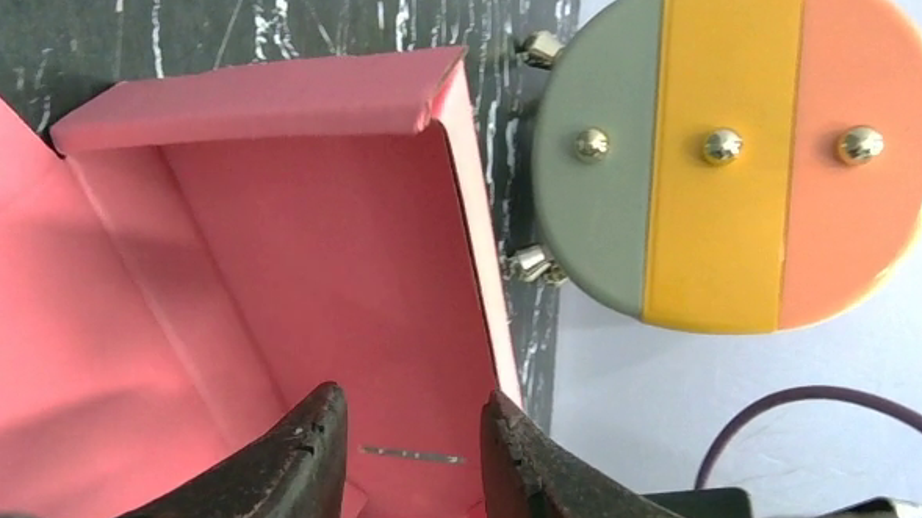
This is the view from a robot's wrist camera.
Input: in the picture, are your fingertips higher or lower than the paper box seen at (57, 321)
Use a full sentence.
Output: The fingertips are lower in the picture.
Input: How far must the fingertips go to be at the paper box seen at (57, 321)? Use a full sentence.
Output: The paper box is located 7 centimetres from the end effector's fingertips.
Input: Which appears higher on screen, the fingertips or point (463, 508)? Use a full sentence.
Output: The fingertips are higher in the image.
